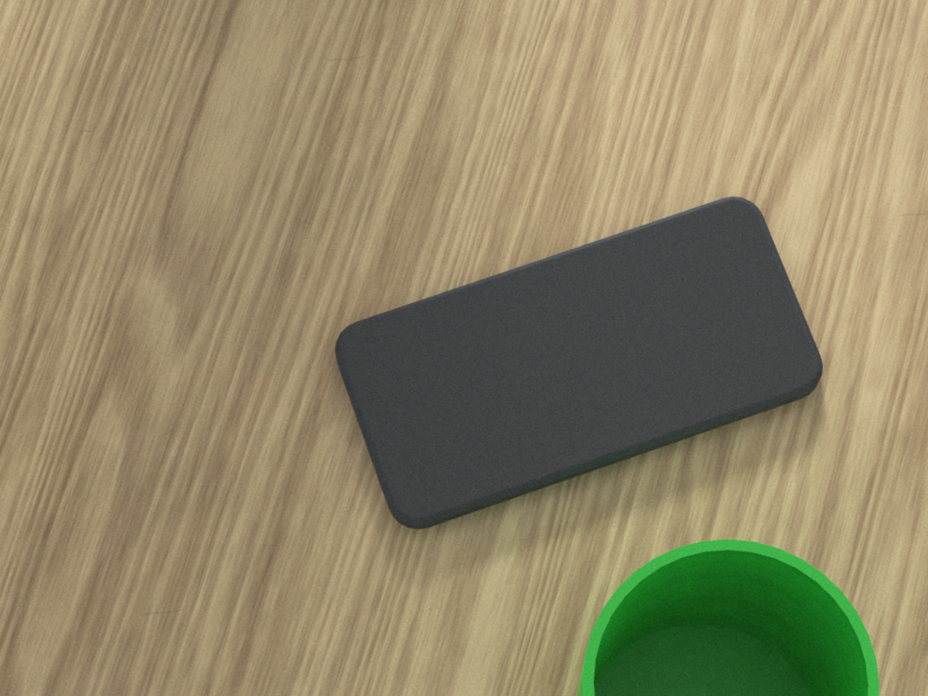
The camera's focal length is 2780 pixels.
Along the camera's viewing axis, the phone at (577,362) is 870 millimetres out.
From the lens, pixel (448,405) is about 866 millimetres away.
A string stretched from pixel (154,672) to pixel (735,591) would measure 182 millimetres.
